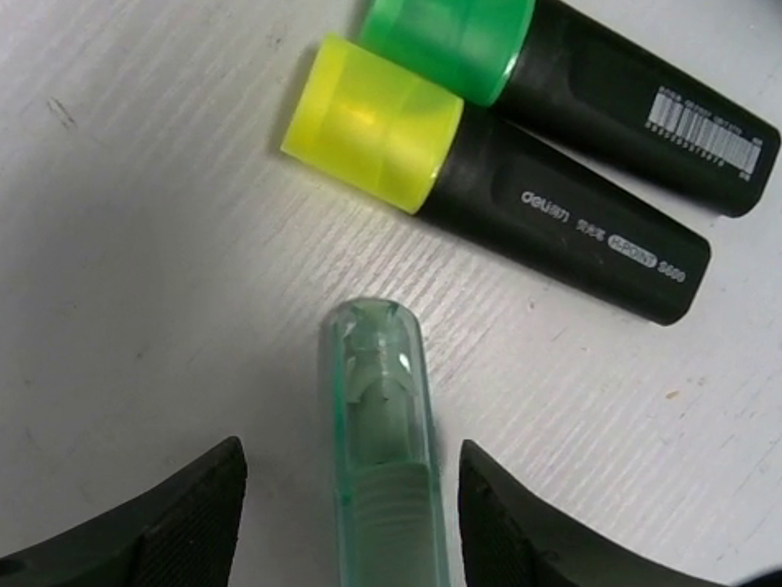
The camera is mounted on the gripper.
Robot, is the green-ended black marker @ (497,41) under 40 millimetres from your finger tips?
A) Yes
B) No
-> B
